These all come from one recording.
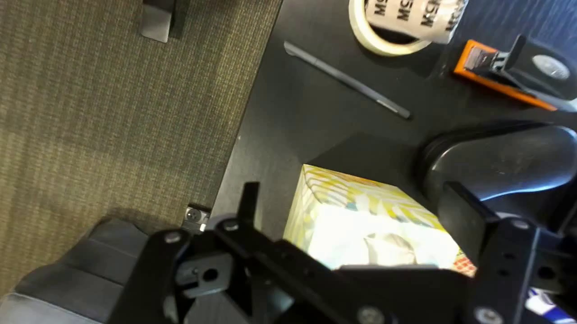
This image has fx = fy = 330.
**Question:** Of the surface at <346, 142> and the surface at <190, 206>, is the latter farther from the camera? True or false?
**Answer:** true

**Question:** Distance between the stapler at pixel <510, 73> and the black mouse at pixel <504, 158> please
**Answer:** 0.092 metres

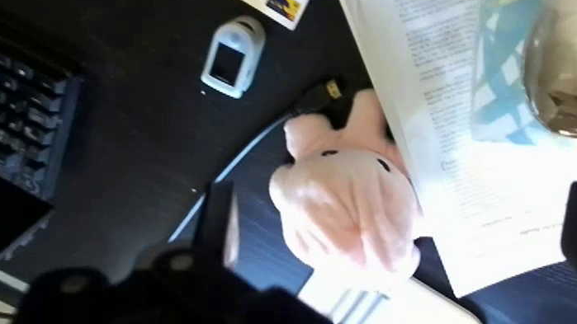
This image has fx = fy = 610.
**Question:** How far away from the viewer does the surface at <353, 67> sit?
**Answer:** 0.496 metres

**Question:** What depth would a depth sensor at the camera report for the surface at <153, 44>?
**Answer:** 0.542 metres

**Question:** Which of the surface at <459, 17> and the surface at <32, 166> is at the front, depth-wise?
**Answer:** the surface at <459, 17>

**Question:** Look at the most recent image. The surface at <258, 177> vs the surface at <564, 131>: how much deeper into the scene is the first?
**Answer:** 0.237 metres

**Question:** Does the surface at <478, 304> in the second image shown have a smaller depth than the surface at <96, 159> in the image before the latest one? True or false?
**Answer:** true

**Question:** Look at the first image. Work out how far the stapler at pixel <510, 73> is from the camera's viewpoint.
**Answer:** 0.282 metres

